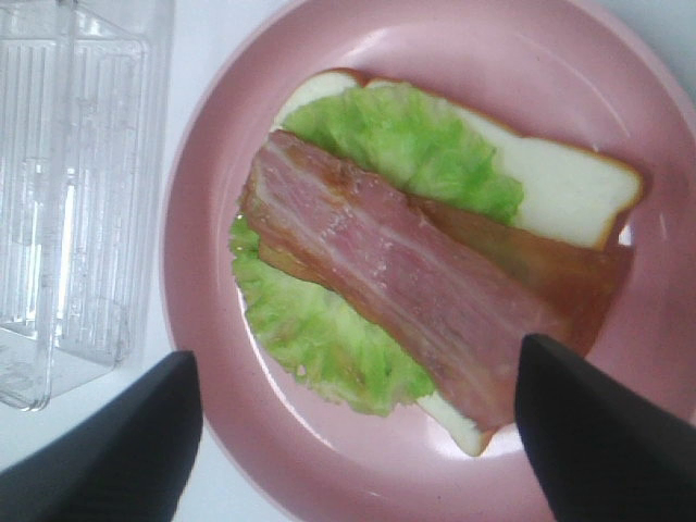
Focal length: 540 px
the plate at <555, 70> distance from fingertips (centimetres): 12.8
